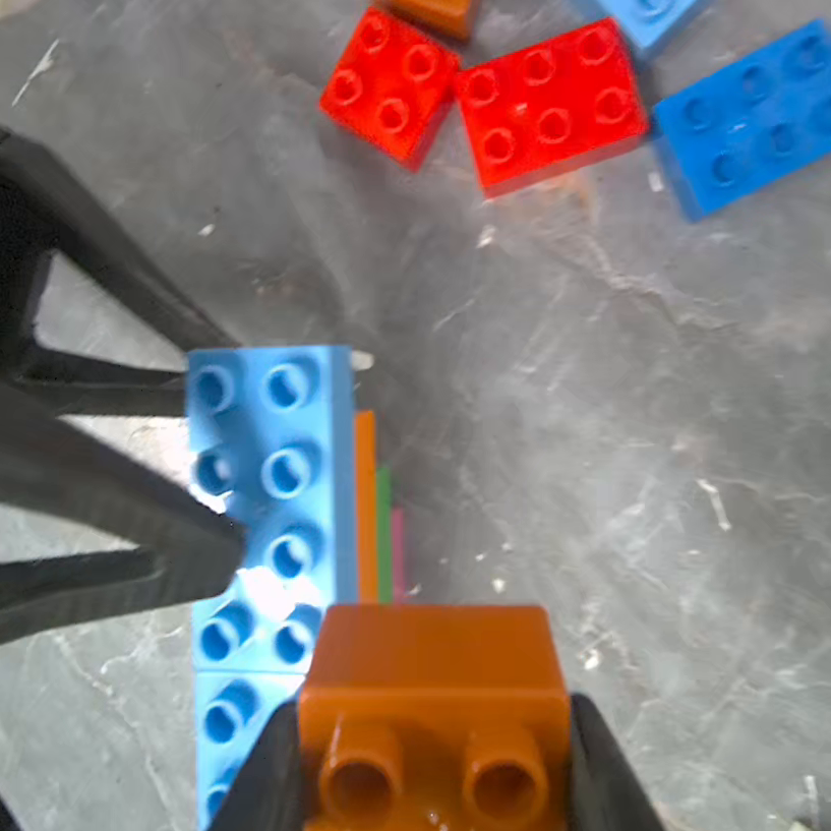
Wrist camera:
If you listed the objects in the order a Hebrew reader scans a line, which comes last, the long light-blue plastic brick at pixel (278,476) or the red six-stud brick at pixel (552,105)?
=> The long light-blue plastic brick.
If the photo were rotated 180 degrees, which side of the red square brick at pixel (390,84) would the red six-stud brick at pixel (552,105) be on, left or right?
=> Left.
